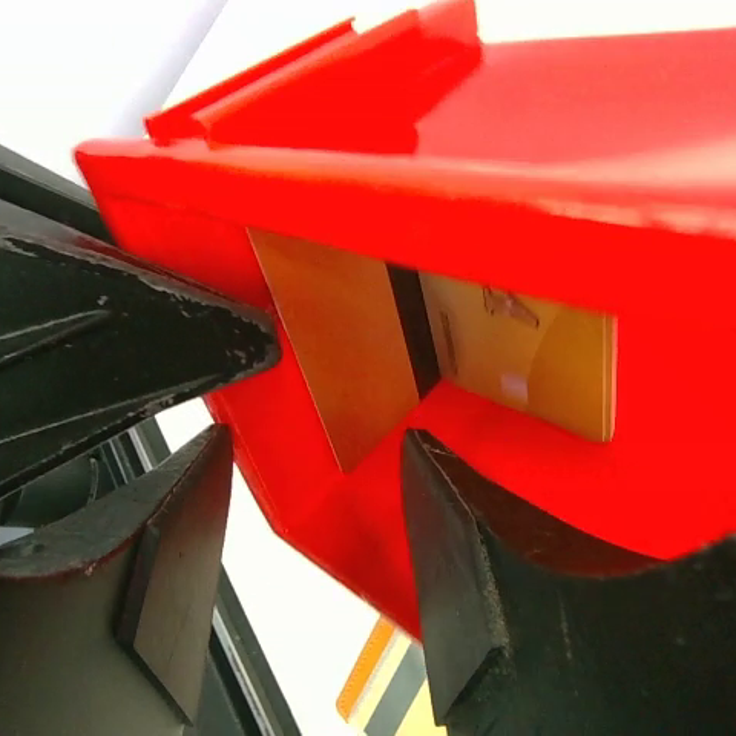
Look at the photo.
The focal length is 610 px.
Prompt: I need to center on the gold card located at <566, 353>. Shift left or right?
Response: right

Prompt: What forward advance puts the fingertips level with the gold card located at <566, 353>, in centimeters? Digits only.
Response: 1.1

